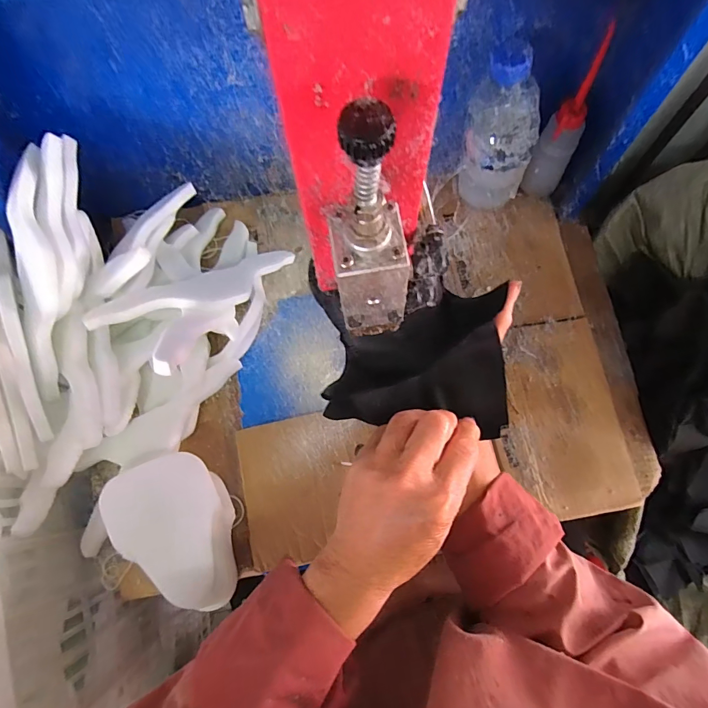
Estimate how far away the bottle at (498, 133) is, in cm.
48.7
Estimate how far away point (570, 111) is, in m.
0.470
